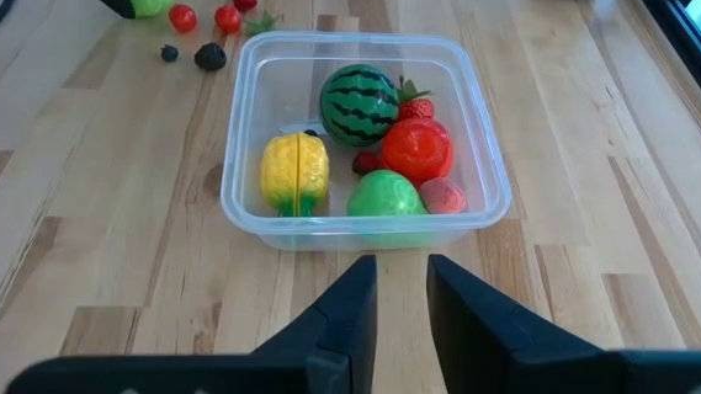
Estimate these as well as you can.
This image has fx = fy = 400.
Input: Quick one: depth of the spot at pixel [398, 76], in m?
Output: about 0.34 metres
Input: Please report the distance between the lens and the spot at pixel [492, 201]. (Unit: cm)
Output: about 24 centimetres
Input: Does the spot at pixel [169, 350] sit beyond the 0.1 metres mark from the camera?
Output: yep
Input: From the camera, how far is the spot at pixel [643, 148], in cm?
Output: about 37 centimetres
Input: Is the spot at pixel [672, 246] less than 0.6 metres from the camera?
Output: yep
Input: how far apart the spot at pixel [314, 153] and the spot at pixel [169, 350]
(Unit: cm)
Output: about 15 centimetres
